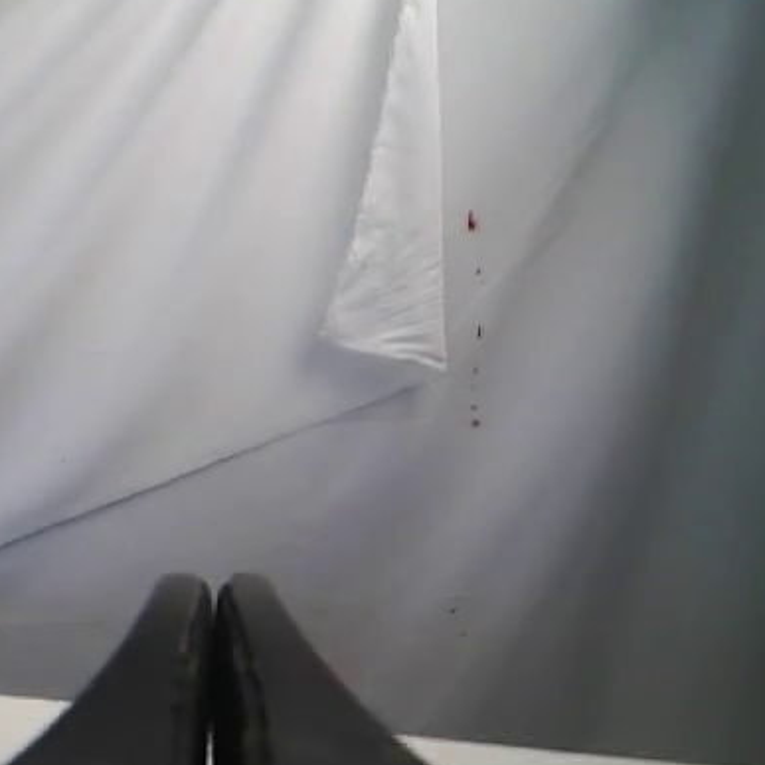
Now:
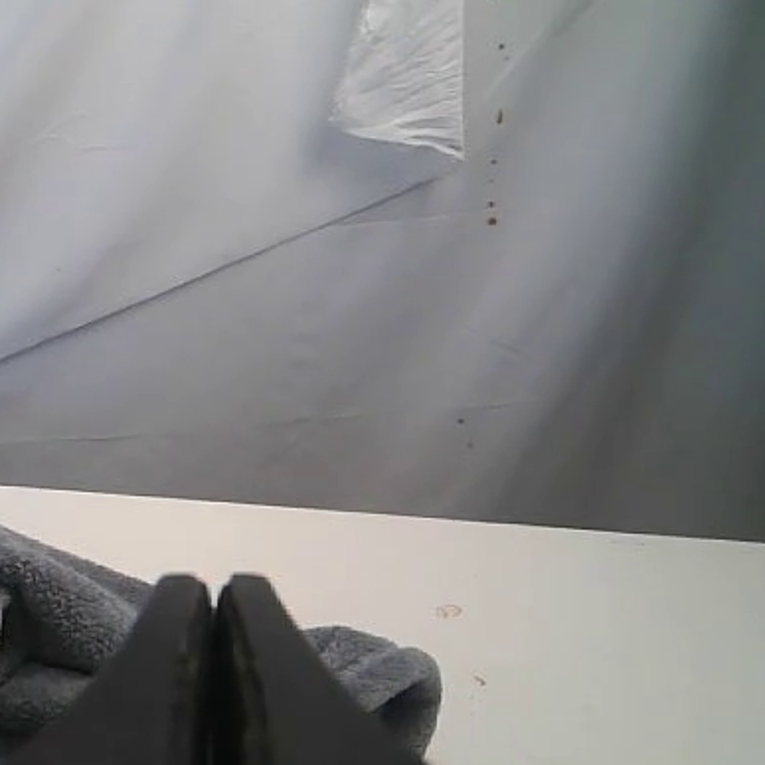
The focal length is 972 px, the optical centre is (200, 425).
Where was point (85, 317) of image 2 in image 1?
[88, 505]
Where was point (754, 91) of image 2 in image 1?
[712, 314]
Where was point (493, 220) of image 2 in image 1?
[476, 422]
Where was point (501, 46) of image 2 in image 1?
[477, 271]
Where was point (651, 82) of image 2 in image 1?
[616, 303]
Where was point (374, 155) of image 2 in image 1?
[362, 362]
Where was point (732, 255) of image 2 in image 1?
[702, 462]
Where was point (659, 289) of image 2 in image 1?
[634, 491]
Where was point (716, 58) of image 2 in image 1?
[675, 284]
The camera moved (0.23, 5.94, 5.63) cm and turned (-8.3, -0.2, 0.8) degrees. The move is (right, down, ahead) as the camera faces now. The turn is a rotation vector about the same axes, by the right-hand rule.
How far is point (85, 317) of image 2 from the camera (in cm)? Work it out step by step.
In image 1: (88, 505)
Lens distortion: small
With the camera's turn undone = (88, 505) rotated by (8.3, 0.2, -0.8) degrees = (92, 365)
Disparity in y = 365 − 317 = 48 px
Pixels from centre = 365 − 425 = -60 px
Depth = (focal length × move down − pixels from centre × move ahead) ÷ disparity = (972 × 5.94 − (-60) × 5.63) ÷ 48 = (5773.68 − (-337.8)) ÷ 48 = 6111.48 ÷ 48 = 127.3 cm
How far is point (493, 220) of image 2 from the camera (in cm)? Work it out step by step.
In image 1: (476, 422)
Lens distortion: small
With the camera's turn undone = (476, 422) rotated by (8.3, 0.2, -0.8) degrees = (482, 276)
Disparity in y = 276 − 220 = 56 px
Pixels from centre = 276 − 425 = -149 px
Depth = (focal length × move down − pixels from centre × move ahead) ÷ disparity = (972 × 5.94 − (-149) × 5.63) ÷ 56 = (5773.68 − (-838.87)) ÷ 56 = 6612.55 ÷ 56 = 118.1 cm
